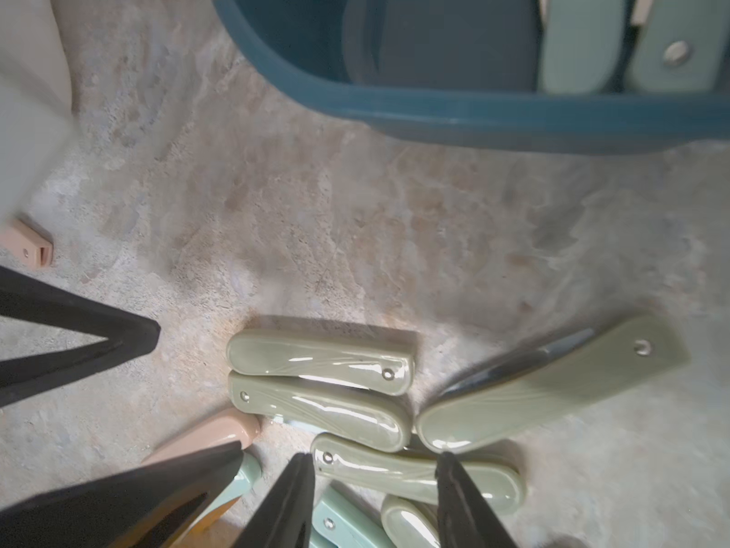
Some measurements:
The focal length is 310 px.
Between the point at (59, 332) and the point at (674, 410), which is further from where the shot was taken? The point at (59, 332)
From the camera's point of view, how much farther is the point at (101, 64) than the point at (688, 379)? 81 millimeters
What's the z-distance of the olive fruit knives at (318, 366) from the camera? 155 millimeters
Depth ordering question: the point at (39, 477) in front of the point at (581, 431) relative to the camera? No
Give the 3D distance separating the olive fruit knives at (318, 366) and the point at (674, 410). 147 millimeters
How far is the point at (163, 424) from where the picture was taken? 207 millimeters
